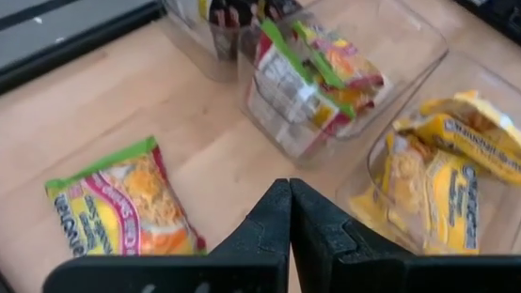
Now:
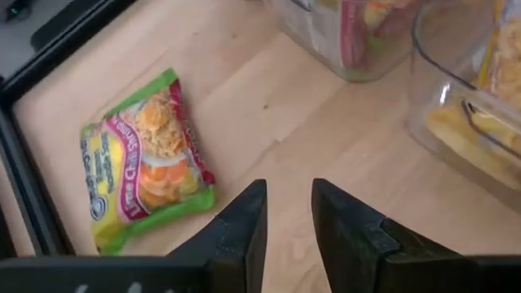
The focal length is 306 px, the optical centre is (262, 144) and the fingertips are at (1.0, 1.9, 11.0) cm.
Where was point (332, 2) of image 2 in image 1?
[314, 128]
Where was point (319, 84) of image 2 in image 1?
[277, 166]
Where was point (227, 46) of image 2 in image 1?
[198, 120]
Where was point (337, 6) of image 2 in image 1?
[317, 131]
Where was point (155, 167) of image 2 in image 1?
[156, 235]
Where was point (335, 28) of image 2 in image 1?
[307, 140]
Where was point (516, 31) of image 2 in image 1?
[401, 161]
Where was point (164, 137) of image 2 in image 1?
[160, 206]
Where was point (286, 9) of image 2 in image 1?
[263, 110]
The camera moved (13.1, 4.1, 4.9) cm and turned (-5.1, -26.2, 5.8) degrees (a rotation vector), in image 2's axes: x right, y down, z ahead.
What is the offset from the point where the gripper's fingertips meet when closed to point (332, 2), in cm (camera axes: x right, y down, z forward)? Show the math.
In image 1: (314, 128)
Lens distortion: small
Corrected for the turn = (314, 128) rotated by (5.1, 26.2, -5.8) degrees = (480, 79)
Shift in x = 480 - 332 = 148 px
Pixels from centre = 480 - 262 = 218 px
Depth = (focal length · move right - pixels from centre · move ahead) / shift = (306 · 13.1 - 218 · 4.9) / 148 = (4008.6 - 1068.2) / 148 = 2940.4 / 148 = 19.9 cm
Right of the camera = (x - centre x) · depth / focal length = (332 - 262) · 19.9 / 306 = 4.6 cm
Down from the camera = (y - centre y) · depth / focal length = (2 - 144) · 19.9 / 306 = -9.2 cm
Offset = (right, down, depth) - fingertips = (4.6, -9.2, 19.9) - (1.0, 1.9, 11.0) = (3.6, -11.1, 8.9) cm
Is that point where the fingertips would close? no
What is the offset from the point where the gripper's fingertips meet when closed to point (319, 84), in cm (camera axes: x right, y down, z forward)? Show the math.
In image 1: (277, 166)
Lens distortion: small
Corrected for the turn = (277, 166) rotated by (5.1, 26.2, -5.8) degrees = (432, 130)
Shift in x = 432 - 319 = 113 px
Pixels from centre = 432 - 262 = 170 px
Depth = (focal length · move right - pixels from centre · move ahead) / shift = (306 · 13.1 - 170 · 4.9) / 113 = (4008.6 - 833) / 113 = 3175.6 / 113 = 28.1 cm
Right of the camera = (x - centre x) · depth / focal length = (319 - 262) · 28.1 / 306 = 5.2 cm
Down from the camera = (y - centre y) · depth / focal length = (84 - 144) · 28.1 / 306 = -5.5 cm
Offset = (right, down, depth) - fingertips = (5.2, -5.5, 28.1) - (1.0, 1.9, 11.0) = (4.2, -7.4, 17.1) cm
Is that point where the fingertips would close? no
